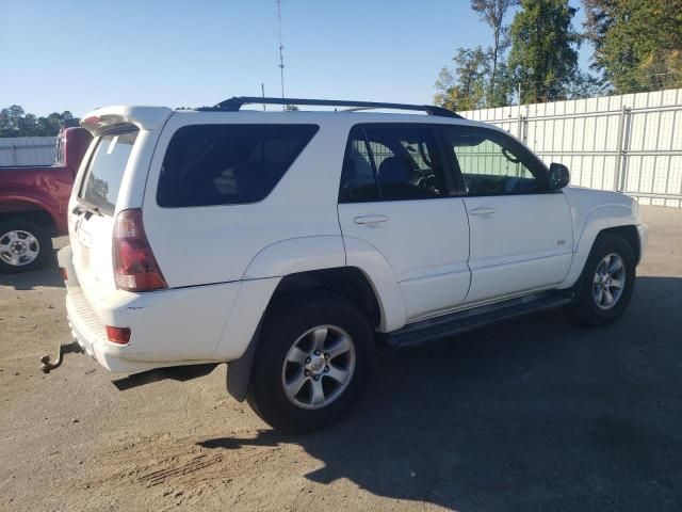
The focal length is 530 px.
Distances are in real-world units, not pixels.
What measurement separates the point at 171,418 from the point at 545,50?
34.3m

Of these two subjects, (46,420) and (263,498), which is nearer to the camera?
(263,498)

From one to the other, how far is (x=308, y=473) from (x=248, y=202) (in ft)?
5.01

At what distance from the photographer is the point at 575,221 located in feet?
14.9

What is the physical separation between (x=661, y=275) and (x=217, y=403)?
5963 millimetres

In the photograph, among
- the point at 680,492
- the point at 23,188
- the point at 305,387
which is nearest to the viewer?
the point at 680,492

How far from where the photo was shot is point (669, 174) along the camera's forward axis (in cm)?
1216

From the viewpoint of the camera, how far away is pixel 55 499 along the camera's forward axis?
8.95 feet

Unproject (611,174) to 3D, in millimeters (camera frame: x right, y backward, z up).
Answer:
(6808, -13398, 2054)

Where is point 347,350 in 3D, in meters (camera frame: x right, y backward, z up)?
(0.04, -3.36, -0.60)

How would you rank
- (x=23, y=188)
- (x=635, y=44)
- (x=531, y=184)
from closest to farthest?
1. (x=531, y=184)
2. (x=23, y=188)
3. (x=635, y=44)

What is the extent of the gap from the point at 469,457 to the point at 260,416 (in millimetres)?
1240

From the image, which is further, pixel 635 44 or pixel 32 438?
pixel 635 44

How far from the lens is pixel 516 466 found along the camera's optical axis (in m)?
2.92

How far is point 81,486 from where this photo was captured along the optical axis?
2830mm

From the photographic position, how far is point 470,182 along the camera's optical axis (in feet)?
12.9

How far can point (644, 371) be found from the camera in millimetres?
4062

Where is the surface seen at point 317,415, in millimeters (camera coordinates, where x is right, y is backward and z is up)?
(-148, -3275, -981)

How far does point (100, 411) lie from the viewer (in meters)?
3.66

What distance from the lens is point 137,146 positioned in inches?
109

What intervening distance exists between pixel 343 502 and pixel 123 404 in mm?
1897

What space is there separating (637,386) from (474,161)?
7.09 feet

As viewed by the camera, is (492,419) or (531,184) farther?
(531,184)
